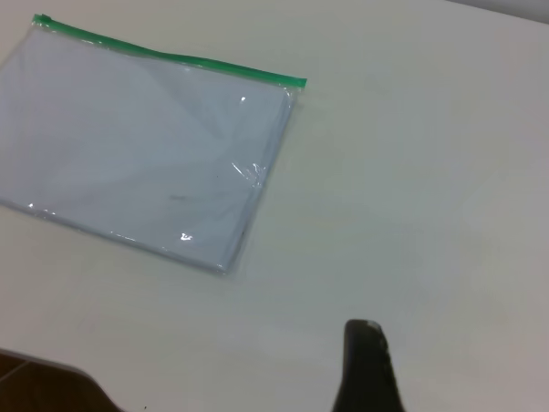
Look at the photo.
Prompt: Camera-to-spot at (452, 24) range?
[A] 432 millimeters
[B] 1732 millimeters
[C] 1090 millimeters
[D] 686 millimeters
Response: [D] 686 millimeters

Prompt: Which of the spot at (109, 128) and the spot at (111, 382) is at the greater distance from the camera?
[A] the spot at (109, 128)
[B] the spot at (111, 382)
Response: [A] the spot at (109, 128)

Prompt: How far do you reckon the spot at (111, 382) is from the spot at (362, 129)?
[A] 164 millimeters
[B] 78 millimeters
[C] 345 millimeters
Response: [C] 345 millimeters

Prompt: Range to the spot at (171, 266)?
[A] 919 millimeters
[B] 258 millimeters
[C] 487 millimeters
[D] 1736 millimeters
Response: [C] 487 millimeters

